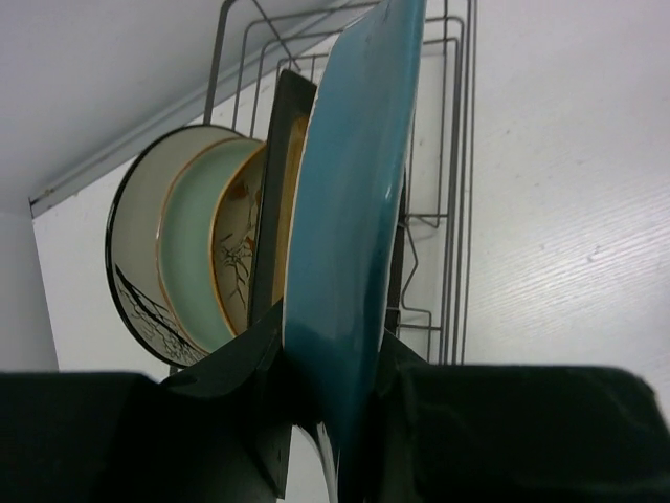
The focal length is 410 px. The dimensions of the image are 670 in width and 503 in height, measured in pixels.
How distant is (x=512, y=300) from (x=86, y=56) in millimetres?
556

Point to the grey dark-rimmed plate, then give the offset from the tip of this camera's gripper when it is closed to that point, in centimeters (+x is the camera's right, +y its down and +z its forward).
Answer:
[134,241], offset (-13.5, -2.7, 13.2)

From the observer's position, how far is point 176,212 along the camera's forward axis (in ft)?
0.955

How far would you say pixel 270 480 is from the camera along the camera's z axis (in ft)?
0.314

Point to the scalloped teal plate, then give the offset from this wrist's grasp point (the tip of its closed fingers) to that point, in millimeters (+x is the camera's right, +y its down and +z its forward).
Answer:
(350, 210), offset (8, -26, -64)

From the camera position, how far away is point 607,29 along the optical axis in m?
0.394

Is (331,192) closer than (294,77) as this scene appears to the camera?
Yes

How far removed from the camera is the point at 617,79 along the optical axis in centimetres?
38.4

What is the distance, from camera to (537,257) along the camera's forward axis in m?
0.383

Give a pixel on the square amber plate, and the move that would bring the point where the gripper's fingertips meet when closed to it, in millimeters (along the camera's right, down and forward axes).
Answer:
[284,147], offset (-28, -87, 113)

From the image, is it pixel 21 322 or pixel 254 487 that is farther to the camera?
pixel 21 322

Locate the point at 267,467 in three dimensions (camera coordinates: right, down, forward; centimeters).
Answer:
(-1.6, 4.8, 9.2)

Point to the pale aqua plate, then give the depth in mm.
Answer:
(194, 252), 294 mm

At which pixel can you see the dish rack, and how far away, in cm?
(456,157), 42.1 cm

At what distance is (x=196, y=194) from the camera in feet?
0.990

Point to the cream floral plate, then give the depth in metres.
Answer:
(239, 252), 0.305 metres

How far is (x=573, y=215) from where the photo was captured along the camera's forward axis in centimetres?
37.9

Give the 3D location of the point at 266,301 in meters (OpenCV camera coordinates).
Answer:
(-0.043, 0.027, 0.246)

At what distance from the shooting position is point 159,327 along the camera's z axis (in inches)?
12.20

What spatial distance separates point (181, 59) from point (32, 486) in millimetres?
603

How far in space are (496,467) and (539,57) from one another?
0.479m

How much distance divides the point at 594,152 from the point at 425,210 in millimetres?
164

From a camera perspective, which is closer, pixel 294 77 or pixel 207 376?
pixel 207 376
